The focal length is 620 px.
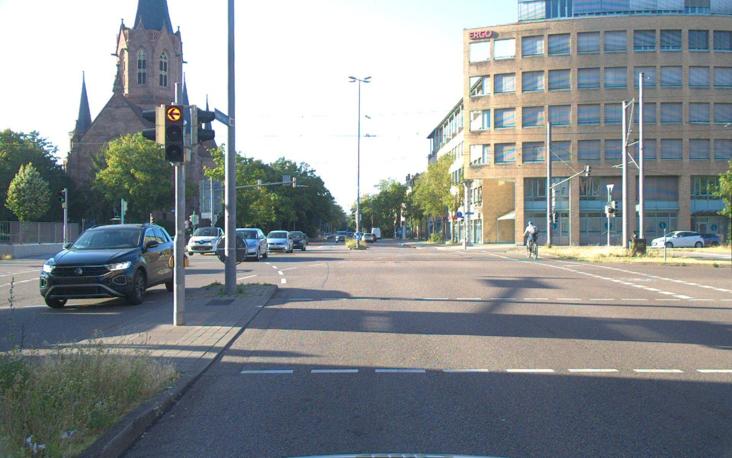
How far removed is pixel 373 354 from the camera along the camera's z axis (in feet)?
24.0

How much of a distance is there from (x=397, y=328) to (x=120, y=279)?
5997mm

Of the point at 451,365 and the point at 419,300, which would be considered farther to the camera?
the point at 419,300

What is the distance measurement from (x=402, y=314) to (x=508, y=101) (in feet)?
190

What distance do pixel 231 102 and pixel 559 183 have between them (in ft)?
159

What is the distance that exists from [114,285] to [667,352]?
31.6 ft

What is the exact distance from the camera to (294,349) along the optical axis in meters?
7.67

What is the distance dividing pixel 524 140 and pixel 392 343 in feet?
195

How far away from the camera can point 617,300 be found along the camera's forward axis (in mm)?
12469

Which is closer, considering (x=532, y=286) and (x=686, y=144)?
(x=532, y=286)

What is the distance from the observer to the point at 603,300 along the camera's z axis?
12.6 metres

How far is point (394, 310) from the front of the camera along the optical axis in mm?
11145

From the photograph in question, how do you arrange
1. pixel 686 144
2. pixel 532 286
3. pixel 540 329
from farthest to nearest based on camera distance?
pixel 686 144
pixel 532 286
pixel 540 329

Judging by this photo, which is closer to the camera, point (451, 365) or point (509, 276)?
point (451, 365)

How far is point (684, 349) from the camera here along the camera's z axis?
25.5 feet

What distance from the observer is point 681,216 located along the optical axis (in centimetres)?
6238

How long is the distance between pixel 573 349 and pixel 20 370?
5.97 meters

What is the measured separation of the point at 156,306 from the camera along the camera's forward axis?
11882mm

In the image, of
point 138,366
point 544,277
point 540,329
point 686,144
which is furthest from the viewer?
point 686,144

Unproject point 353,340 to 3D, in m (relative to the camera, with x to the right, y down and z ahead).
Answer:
(-0.25, 1.46, 8.20)

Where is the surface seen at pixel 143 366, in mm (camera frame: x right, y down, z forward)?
(-1927, 1129, 5184)

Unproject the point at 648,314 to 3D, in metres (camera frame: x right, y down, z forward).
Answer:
(4.77, 1.47, 10.61)

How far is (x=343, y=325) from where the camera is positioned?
9385 mm
